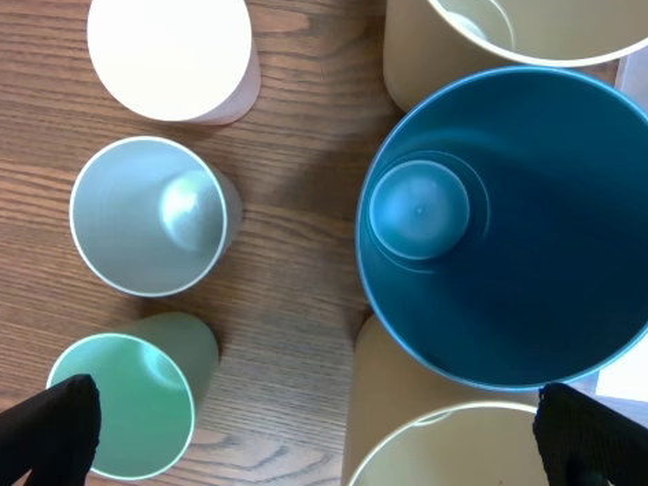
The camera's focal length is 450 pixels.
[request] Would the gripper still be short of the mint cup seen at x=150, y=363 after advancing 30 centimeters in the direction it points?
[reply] No.
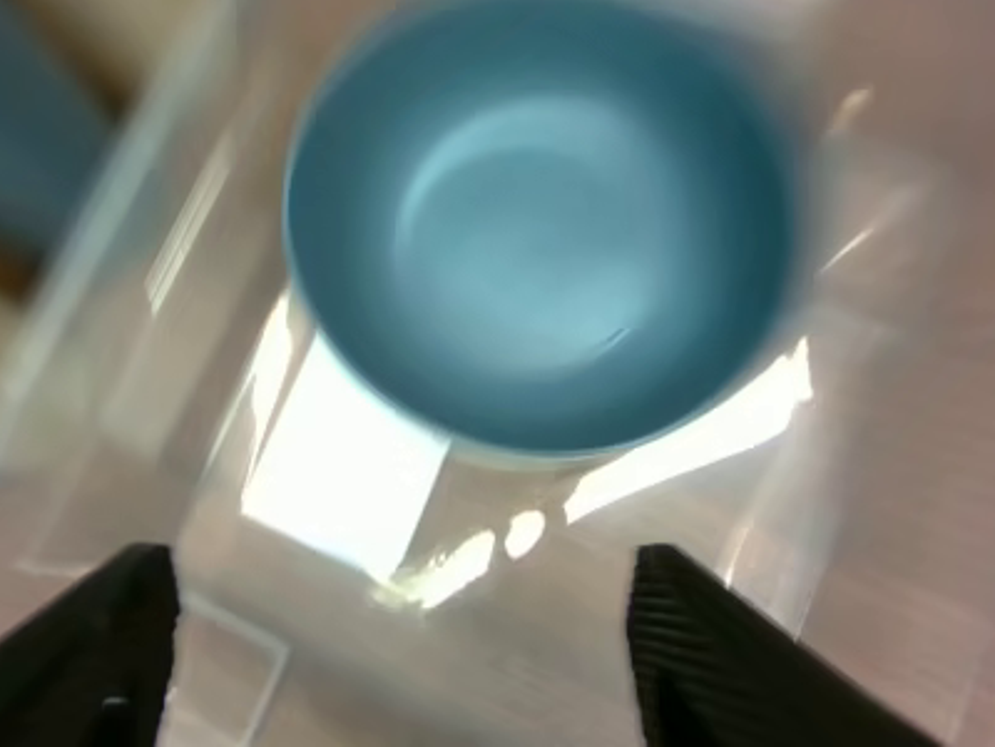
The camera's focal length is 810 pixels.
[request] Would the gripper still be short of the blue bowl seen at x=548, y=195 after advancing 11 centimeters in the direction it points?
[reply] Yes.
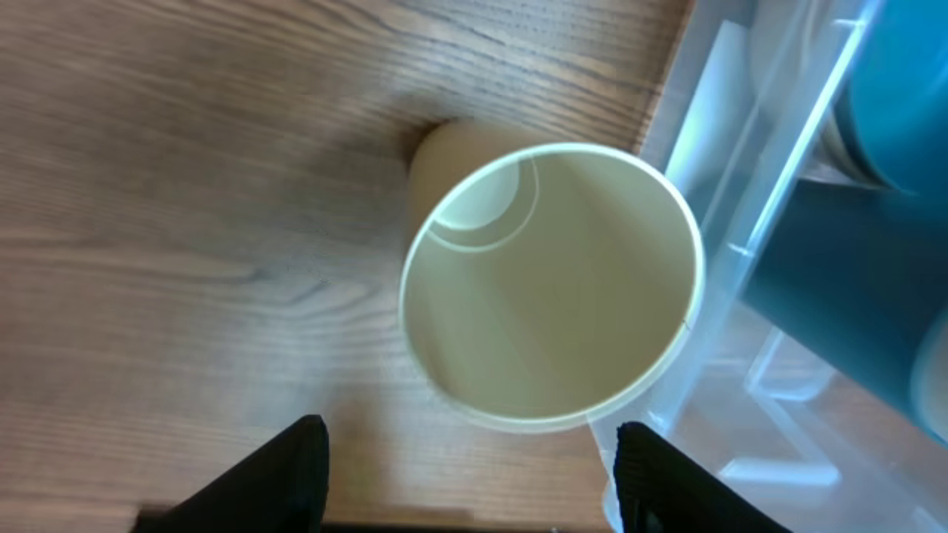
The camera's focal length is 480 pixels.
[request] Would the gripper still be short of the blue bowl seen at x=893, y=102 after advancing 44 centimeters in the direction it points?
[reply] No.
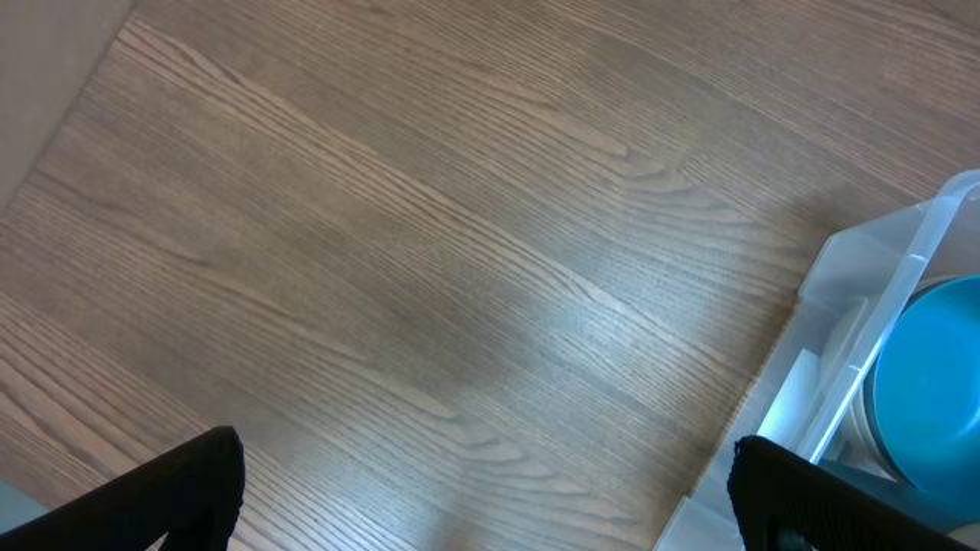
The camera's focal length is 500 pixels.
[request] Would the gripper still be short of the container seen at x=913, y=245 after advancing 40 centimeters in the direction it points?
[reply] No.
